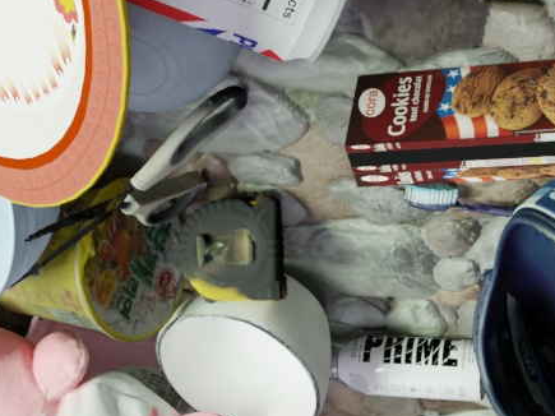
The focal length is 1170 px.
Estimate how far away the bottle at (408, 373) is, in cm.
79.6
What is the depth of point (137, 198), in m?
0.637
